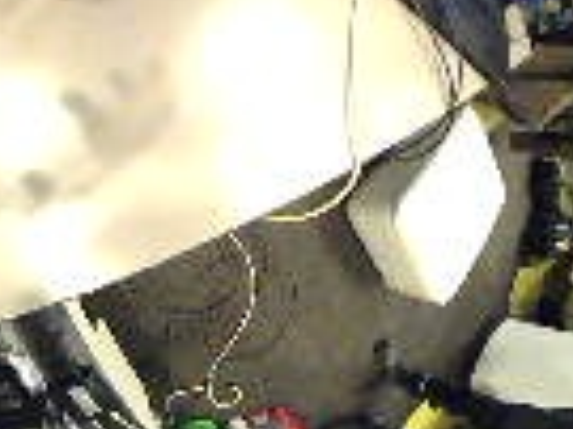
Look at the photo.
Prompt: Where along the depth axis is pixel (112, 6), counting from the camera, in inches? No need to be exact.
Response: The depth is 9 in.

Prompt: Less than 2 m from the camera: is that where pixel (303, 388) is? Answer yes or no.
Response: Yes

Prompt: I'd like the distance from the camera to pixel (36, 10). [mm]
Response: That's 194 mm.

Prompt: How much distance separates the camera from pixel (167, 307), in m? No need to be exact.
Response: It's about 0.99 m away.

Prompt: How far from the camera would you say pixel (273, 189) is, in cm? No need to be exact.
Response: Maybe 33 cm.

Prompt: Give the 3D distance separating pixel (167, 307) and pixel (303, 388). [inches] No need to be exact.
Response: approx 28 in

